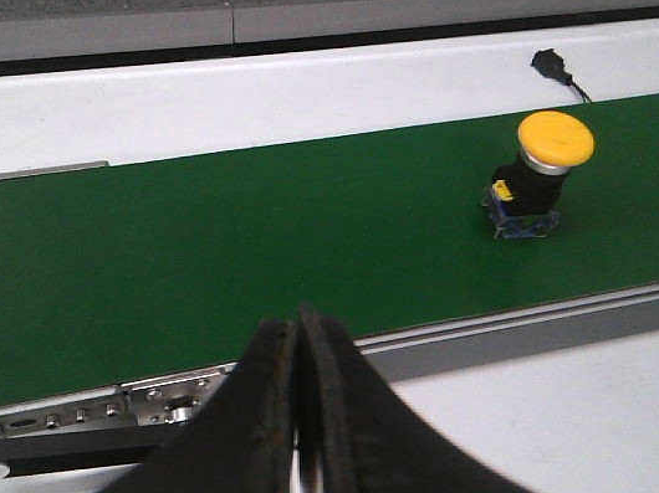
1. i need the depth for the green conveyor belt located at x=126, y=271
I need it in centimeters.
Roughly 34.4 centimeters.
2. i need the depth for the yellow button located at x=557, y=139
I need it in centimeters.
Roughly 32.2 centimeters.
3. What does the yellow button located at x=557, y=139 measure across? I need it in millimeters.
My estimate is 37 millimeters.
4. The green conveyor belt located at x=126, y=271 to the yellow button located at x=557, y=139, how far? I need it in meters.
Best guess: 0.245 meters.
